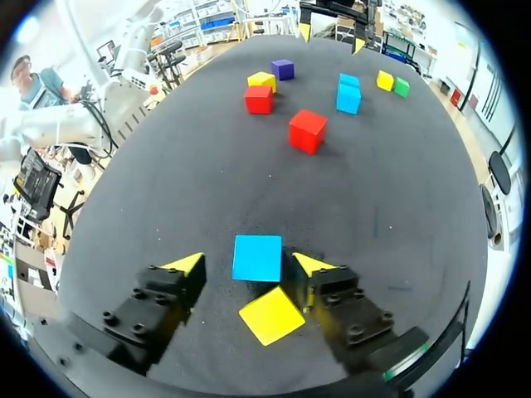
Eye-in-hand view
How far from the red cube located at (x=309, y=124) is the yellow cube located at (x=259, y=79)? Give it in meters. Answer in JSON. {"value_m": 0.122}
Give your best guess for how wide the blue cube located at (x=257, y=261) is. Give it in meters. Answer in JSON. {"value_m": 0.029}
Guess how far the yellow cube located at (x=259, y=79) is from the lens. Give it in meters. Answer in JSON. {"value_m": 0.212}
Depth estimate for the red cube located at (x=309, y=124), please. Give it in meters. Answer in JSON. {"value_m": 0.152}
